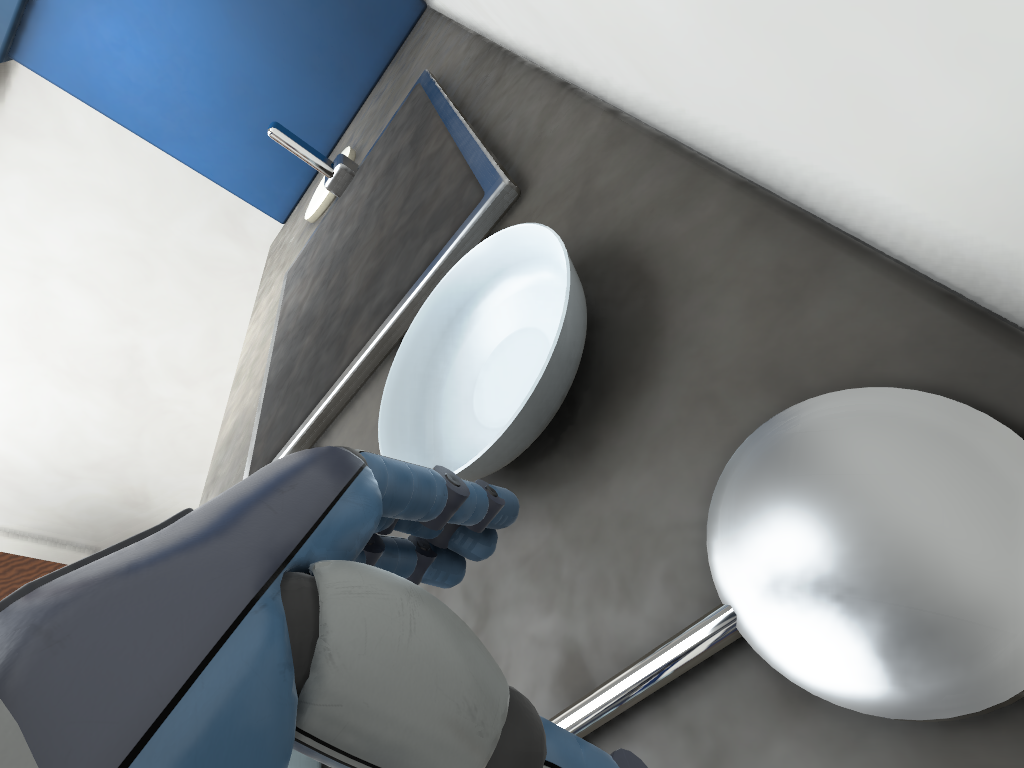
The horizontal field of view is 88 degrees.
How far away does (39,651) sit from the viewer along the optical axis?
50mm

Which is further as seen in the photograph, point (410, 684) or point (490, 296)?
point (490, 296)

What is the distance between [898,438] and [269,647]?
7.14 inches

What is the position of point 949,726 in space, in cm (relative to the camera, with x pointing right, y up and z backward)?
(11.7, -9.2, -14.1)

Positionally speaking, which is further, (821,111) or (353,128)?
(353,128)

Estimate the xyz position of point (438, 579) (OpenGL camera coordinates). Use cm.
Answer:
(-2.5, -6.5, -17.7)

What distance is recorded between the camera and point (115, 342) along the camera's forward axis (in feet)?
8.81

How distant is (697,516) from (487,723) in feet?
0.54

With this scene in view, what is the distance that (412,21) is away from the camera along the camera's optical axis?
140.4 centimetres

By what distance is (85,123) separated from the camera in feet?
6.94

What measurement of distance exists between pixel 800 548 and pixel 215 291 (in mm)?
2983

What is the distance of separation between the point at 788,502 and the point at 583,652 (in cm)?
11.2

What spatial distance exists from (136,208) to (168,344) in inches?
28.30

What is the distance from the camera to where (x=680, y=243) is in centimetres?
29.8

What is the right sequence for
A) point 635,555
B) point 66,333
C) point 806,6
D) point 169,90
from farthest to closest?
point 66,333 > point 169,90 > point 635,555 > point 806,6

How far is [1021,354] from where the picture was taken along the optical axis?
165 mm

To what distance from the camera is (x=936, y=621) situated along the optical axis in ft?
0.46

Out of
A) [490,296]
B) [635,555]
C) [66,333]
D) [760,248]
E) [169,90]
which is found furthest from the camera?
[66,333]

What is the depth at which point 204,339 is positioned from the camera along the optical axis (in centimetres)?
278.9

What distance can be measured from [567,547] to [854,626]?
0.436 ft

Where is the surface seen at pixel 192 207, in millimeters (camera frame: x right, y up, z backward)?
(-1446, 799, -2393)

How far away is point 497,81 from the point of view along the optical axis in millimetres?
676

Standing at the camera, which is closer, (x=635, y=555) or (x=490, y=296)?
(x=635, y=555)
